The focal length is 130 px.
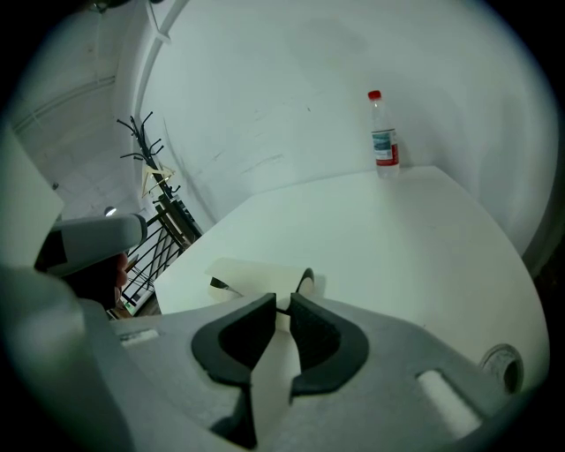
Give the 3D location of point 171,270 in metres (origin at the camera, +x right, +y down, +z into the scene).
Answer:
(-0.392, 0.161, 0.376)

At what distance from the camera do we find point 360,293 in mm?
139

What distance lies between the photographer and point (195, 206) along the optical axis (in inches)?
50.77

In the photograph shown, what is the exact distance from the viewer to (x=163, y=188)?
81.4 centimetres

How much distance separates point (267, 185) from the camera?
0.672m

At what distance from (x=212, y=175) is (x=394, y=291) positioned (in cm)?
104.6

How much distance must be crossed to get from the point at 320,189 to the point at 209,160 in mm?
757

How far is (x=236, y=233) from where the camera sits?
0.413 metres

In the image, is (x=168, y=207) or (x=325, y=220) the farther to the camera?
(x=168, y=207)

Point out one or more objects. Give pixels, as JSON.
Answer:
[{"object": "glasses case", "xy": [257, 270]}]

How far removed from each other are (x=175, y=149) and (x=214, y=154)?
0.592 meters

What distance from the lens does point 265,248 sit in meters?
0.290

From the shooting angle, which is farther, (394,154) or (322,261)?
(394,154)

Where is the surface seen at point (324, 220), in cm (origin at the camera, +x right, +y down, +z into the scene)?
(9.2, -1.0, 28.8)

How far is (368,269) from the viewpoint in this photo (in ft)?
0.517

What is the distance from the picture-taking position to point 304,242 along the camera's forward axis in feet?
0.843

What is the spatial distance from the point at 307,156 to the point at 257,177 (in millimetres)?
297
